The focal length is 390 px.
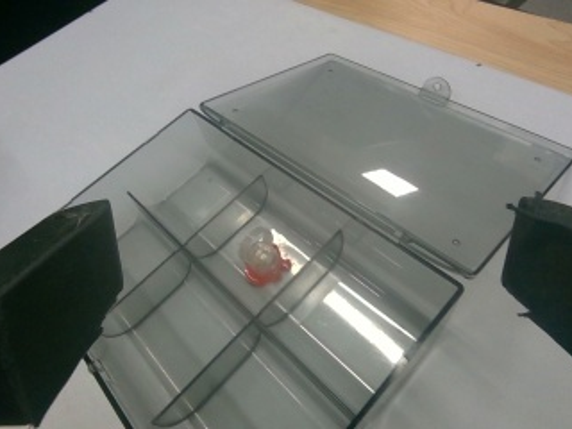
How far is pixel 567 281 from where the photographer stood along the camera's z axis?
6.9cm

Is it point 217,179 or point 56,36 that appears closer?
point 217,179

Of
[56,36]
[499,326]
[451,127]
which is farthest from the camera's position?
[56,36]

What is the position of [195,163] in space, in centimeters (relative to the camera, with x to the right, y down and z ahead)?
(-6.0, -3.4, 26.1)

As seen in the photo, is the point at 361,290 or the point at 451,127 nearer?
the point at 361,290

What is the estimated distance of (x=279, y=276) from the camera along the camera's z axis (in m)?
0.21

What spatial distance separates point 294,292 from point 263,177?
68 millimetres

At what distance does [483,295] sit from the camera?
0.19 m

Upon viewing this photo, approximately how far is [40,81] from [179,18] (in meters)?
0.15

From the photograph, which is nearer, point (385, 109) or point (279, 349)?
point (279, 349)

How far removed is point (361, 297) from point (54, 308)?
15.7cm

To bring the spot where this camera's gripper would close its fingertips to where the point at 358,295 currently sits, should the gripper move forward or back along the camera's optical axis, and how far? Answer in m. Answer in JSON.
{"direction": "forward", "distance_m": 0.085}

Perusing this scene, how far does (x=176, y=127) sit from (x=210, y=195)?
1.87 inches

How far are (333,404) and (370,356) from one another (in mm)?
27

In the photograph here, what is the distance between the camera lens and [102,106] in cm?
33.4

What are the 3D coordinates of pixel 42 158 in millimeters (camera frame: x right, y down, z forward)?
(-197, -46, 311)

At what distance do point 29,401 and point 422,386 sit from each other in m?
0.16

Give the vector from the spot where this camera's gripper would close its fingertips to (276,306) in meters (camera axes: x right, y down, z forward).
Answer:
(-0.013, 0.041, 0.088)

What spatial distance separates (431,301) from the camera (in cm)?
18.9

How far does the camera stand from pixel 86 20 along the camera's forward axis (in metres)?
0.43

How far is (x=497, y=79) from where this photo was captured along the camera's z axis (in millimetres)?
260

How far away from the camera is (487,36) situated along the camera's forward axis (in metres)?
0.32

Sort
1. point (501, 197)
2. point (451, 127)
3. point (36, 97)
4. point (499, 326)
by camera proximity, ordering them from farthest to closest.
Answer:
point (36, 97)
point (451, 127)
point (501, 197)
point (499, 326)

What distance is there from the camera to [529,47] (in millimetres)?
301

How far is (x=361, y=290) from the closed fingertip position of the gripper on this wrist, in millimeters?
97

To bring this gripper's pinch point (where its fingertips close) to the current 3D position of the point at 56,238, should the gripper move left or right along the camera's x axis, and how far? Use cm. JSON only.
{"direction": "left", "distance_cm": 4.7}

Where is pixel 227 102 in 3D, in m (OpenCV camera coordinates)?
(-0.037, -0.072, 0.249)
